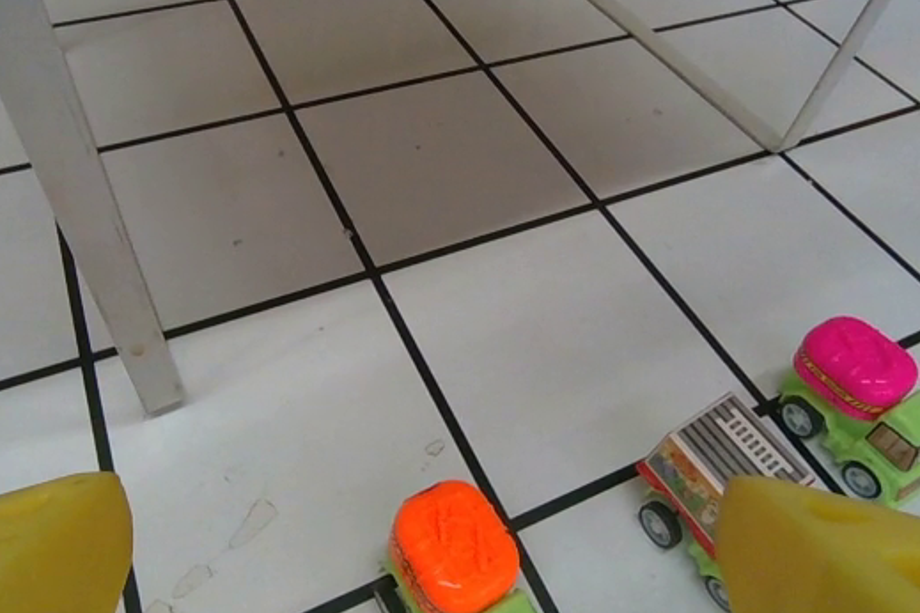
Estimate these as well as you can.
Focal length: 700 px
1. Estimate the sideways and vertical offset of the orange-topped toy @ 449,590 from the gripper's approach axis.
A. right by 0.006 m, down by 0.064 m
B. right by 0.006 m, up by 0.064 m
A
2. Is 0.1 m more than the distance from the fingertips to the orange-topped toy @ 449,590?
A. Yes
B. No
A
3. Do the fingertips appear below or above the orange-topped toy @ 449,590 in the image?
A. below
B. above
B
